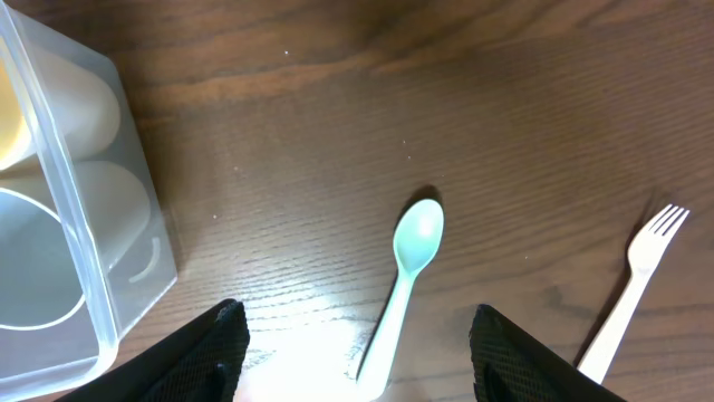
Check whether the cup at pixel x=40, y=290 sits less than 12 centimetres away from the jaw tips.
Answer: No.
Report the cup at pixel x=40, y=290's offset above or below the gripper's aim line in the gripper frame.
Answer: Down by 4.9 centimetres.
